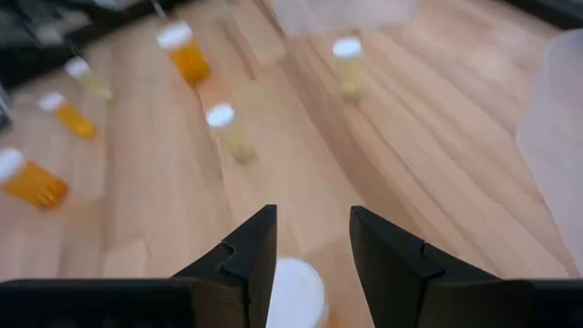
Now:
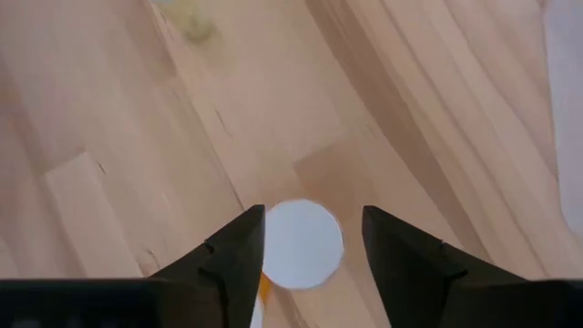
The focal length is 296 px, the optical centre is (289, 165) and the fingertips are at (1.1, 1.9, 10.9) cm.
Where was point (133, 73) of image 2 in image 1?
[193, 184]
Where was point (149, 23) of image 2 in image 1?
[213, 152]
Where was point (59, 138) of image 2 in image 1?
[128, 226]
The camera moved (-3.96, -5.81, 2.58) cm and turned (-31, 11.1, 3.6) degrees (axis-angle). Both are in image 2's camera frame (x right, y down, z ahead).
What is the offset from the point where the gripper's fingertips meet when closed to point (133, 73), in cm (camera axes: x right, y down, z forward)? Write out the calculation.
In image 1: (193, 184)
Lens distortion: small
Without the rotation = (193, 184) rotated by (31, -11.1, -3.6) degrees = (102, 15)
Parallax in y = 15 - 73 = -58 px
Pixels from centre = 15 - 165 = -150 px
Depth = (focal length * move down - pixels from centre * move ahead) / parallax = (296 * (-5.81) - (-150) * 2.58) / (-58) = (-1719.76 - (-387)) / (-58) = -1332.76 / (-58) = 23.0 cm
Right of the camera: about -12.3 cm
Down from the camera: about -7.2 cm
Offset = (right, down, depth) - fingertips = (-12.3, -7.2, 23.0) - (1.1, 1.9, 10.9) = (-13.4, -9.1, 12.1) cm
Would the fingertips close on that exact spot? no
